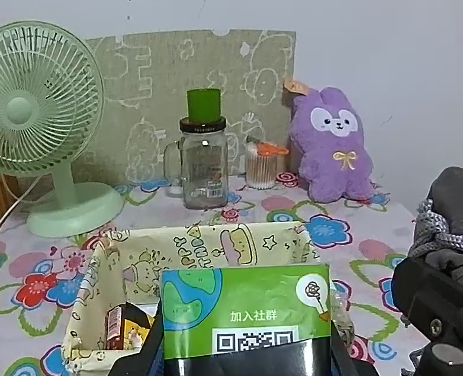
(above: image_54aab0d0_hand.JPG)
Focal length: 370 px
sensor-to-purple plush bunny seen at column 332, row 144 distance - 606 mm
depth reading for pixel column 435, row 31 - 668 mm
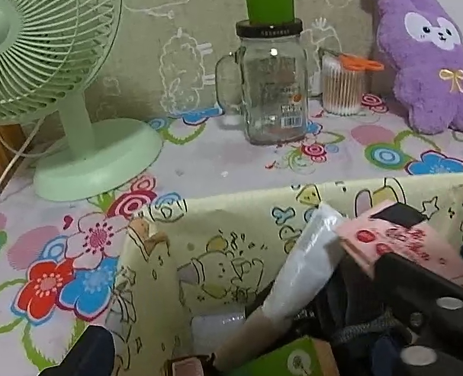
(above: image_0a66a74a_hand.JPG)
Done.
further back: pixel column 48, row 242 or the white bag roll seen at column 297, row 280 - pixel column 48, row 242
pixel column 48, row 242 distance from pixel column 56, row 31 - 200 mm
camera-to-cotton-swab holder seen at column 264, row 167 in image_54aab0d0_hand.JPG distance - 647 mm
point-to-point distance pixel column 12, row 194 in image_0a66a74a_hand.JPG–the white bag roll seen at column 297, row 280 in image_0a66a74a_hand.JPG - 408 mm
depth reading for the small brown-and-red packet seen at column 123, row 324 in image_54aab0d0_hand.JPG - 267 mm
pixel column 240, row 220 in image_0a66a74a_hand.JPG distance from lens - 183 mm
